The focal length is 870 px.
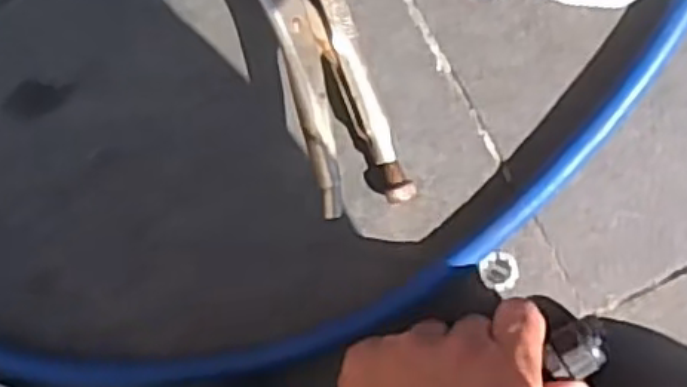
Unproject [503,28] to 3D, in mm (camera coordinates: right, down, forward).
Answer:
(84, -87, 450)

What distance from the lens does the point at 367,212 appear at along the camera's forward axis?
18.52 inches

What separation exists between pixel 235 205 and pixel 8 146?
0.441 feet

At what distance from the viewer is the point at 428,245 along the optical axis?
18.39 inches

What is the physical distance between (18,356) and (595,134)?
34.2cm

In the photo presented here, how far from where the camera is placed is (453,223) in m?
0.46

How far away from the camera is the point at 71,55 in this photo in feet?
1.58

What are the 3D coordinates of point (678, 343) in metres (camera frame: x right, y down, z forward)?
(0.173, 0.076, 0.458)

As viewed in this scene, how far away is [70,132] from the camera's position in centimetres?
48.3

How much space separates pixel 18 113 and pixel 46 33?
47mm

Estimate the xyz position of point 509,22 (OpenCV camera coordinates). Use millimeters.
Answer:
(87, -90, 449)

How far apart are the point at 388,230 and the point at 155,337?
0.474 feet

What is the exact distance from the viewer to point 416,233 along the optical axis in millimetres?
468

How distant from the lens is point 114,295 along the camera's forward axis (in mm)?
494

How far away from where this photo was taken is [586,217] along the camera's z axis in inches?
18.01

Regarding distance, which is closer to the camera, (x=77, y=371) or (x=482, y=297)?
(x=482, y=297)

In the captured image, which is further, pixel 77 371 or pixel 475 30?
pixel 77 371

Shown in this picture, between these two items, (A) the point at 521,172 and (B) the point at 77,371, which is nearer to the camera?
(A) the point at 521,172

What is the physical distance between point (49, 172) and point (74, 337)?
9.5cm

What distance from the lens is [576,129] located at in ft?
1.47

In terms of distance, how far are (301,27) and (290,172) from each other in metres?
0.08
